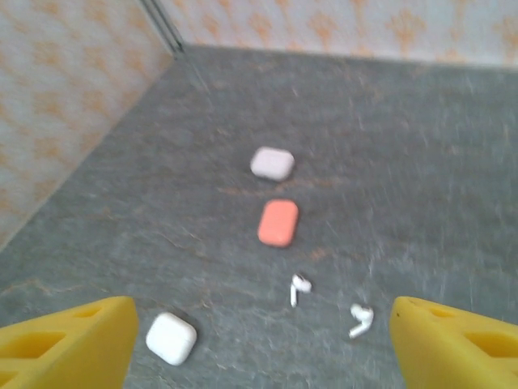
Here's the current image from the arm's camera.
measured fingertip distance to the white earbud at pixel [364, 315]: 25.0 cm
